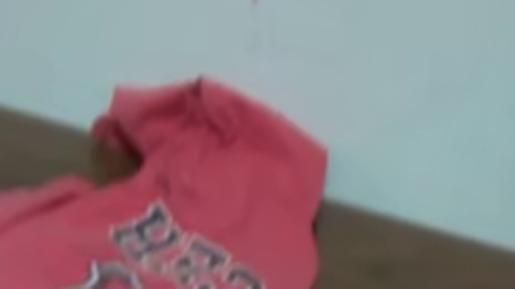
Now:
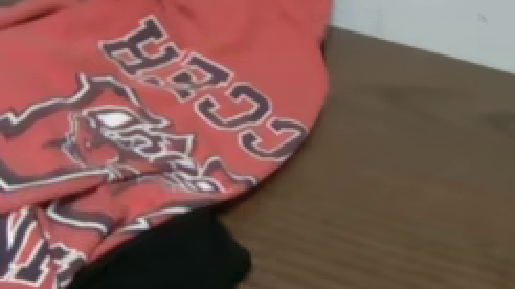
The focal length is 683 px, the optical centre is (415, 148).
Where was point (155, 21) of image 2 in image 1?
[162, 207]
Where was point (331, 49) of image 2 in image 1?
[323, 227]
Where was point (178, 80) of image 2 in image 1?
[180, 265]
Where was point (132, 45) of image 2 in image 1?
[140, 230]
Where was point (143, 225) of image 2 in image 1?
out of view
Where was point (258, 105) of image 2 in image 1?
out of view
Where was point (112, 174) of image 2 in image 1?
out of view
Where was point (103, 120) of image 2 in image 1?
out of view
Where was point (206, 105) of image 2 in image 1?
out of view
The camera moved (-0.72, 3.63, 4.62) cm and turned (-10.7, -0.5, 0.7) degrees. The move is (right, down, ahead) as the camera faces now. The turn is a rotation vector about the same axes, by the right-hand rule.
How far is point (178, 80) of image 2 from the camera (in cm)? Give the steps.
Same point in image 1: (180, 265)
Lens distortion: small
Corrected for the turn = (180, 265) rotated by (10.7, 0.5, -0.7) degrees = (191, 139)
Disparity in y = 139 - 80 = 59 px
Pixels from centre = 139 - 148 = -9 px
Depth = (focal length × move down - pixels from centre × move ahead) / disparity = (683 × 3.63 - (-9) × 4.62) / 59 = (2479.29 - (-41.58)) / 59 = 2520.87 / 59 = 42.7 cm
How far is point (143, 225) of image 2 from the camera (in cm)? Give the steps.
Same point in image 1: out of view, so can't triangulate
Depth by eye ≈ 31.5 cm
